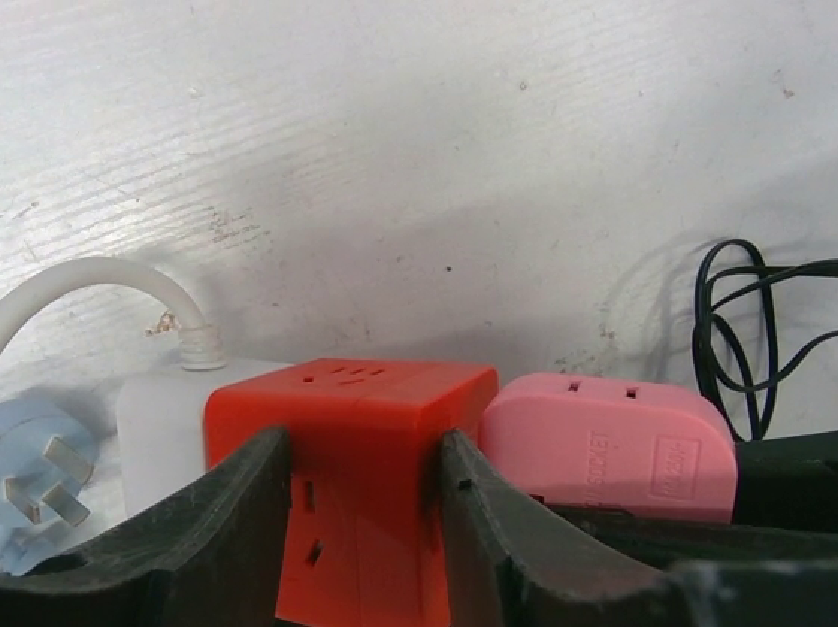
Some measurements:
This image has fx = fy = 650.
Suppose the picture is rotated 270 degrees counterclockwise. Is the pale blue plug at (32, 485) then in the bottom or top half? top
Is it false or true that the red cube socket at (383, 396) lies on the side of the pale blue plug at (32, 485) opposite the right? false
